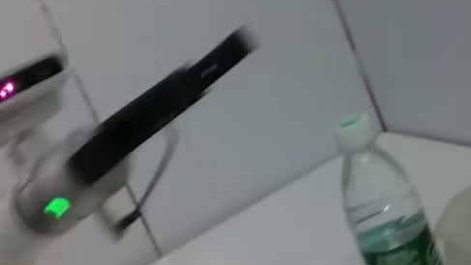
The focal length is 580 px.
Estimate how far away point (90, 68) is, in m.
0.819
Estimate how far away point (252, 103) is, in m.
0.912
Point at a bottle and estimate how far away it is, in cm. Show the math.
Position in the image: (383, 209)
Edge pixels: (348, 222), (418, 197)
Size in the image = √((418 − 348)² + (222 − 197)²) = 74 px
Real size ≈ 6.0 cm
Depth = focal length × real size / size in the image = 580 × 6.0 / 74 = 47.0 cm
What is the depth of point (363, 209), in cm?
46.3
